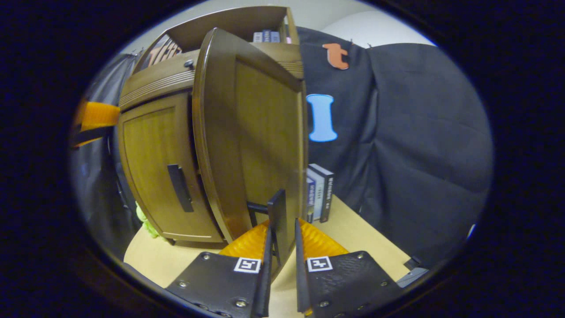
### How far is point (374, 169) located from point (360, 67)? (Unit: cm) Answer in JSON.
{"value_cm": 21.8}

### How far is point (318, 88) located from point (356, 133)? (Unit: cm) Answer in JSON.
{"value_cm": 9.9}

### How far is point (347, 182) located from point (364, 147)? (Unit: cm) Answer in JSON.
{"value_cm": 7.4}

